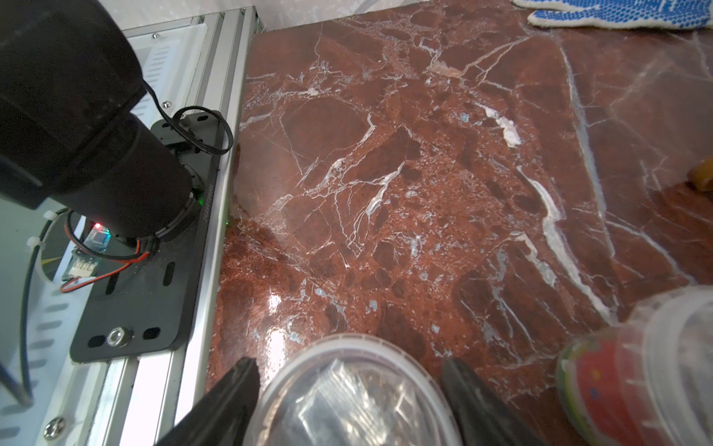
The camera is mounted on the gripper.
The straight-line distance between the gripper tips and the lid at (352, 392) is 1.1 cm.
